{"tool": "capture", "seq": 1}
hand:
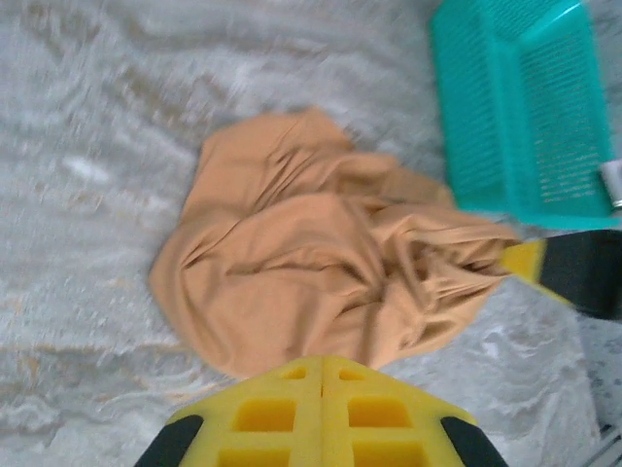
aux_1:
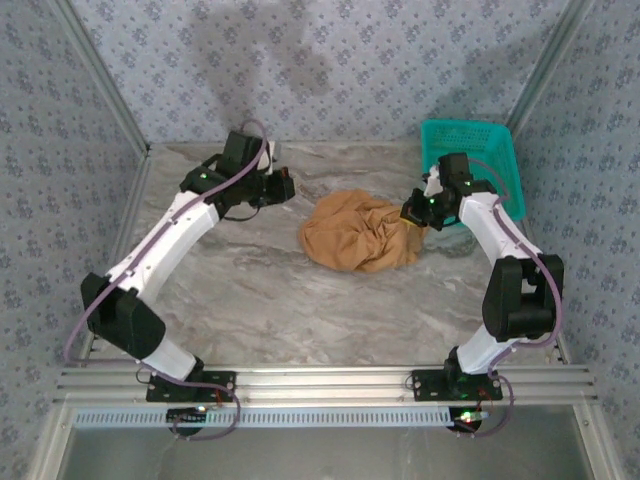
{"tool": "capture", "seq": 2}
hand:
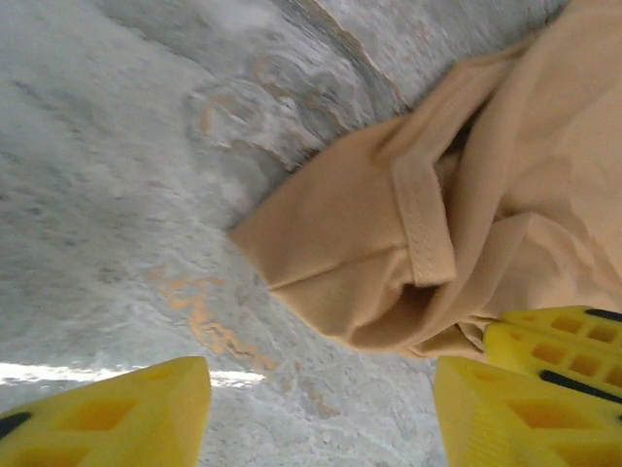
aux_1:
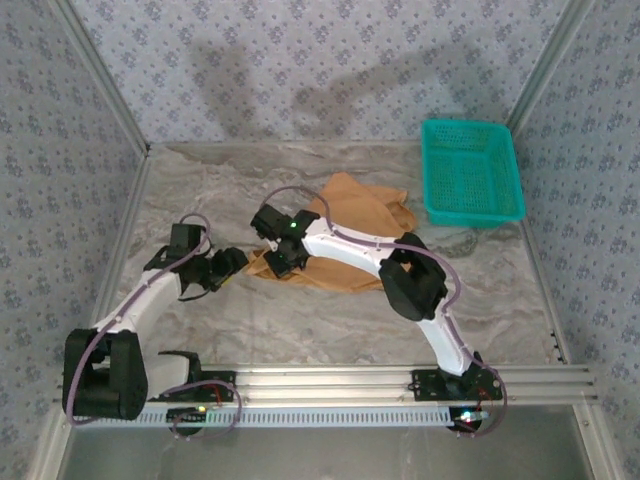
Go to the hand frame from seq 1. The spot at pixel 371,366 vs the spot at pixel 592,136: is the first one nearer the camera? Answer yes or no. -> Yes.
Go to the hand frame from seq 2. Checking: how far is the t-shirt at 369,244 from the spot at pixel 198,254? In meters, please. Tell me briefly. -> Somewhere around 0.061 m.
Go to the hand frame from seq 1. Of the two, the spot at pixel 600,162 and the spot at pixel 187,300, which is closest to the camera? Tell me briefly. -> the spot at pixel 187,300
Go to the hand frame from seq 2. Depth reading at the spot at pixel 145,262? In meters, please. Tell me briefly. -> It's about 0.124 m away.
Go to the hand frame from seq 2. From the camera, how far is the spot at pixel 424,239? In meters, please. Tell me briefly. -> 0.136 m.
